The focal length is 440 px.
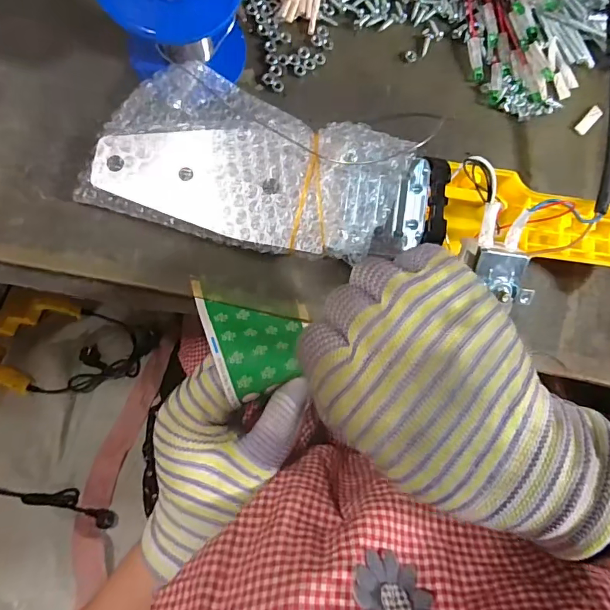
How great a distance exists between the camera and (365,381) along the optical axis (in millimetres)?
171

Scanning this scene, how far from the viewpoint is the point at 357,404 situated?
17.0 centimetres

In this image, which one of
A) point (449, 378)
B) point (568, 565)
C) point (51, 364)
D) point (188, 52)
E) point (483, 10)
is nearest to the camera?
point (449, 378)

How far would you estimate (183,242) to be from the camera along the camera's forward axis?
24.7 centimetres

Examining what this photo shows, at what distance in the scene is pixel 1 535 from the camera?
97.5 centimetres

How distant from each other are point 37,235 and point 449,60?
0.269m

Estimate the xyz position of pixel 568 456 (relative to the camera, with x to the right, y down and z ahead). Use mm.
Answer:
(102, 57, 177)

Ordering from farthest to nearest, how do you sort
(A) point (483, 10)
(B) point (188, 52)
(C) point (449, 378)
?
(A) point (483, 10) > (B) point (188, 52) > (C) point (449, 378)

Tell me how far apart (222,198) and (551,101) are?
0.222 m

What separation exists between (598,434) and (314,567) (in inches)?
5.08

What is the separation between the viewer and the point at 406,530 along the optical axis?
0.717 feet

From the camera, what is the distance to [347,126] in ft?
0.772

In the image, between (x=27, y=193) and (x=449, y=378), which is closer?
(x=449, y=378)

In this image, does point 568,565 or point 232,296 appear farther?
point 232,296

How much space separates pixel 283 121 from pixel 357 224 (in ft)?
0.238

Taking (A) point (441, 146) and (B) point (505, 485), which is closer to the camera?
(B) point (505, 485)

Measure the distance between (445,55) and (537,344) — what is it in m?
0.193

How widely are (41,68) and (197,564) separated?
0.888 feet

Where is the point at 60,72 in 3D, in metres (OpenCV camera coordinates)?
(-0.138, -0.132, 0.238)

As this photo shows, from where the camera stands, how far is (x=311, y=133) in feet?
0.776

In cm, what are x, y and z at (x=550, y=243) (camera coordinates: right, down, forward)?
(14.7, -3.8, 26.1)

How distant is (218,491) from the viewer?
0.238 meters

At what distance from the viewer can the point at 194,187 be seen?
0.233 m
